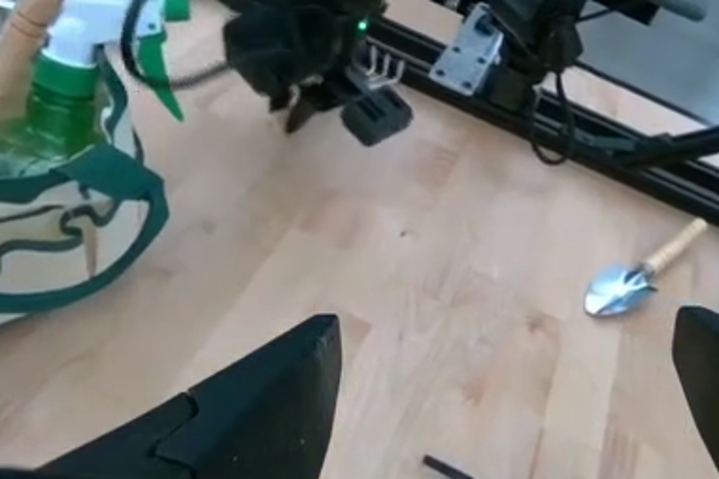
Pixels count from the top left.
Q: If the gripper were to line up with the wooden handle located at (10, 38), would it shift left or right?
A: left
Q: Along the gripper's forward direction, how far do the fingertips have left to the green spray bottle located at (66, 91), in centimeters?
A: 22.4
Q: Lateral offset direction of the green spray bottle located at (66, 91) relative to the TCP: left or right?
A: left
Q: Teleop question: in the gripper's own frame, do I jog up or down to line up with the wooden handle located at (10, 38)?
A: up
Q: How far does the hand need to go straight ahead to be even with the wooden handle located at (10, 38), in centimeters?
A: 20.1
